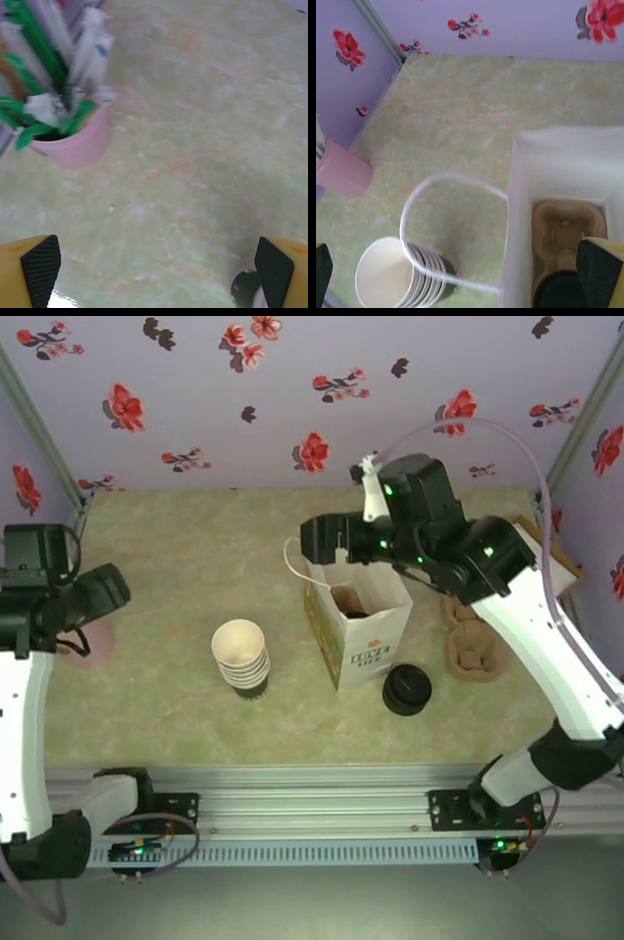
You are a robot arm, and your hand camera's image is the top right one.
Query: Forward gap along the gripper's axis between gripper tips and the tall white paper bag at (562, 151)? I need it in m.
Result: 0.169
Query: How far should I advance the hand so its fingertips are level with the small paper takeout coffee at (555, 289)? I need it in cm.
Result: 12.8
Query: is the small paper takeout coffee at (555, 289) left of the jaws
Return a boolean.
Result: False
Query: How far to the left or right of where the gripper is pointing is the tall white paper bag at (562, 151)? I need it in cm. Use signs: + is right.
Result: 11.8
